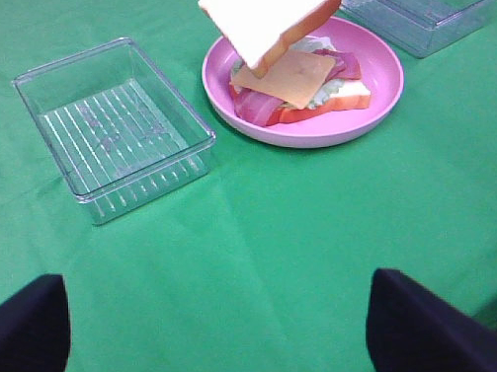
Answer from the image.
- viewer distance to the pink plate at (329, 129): 0.497 metres
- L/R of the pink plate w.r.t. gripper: right
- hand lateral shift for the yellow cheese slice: right: 0.087 metres
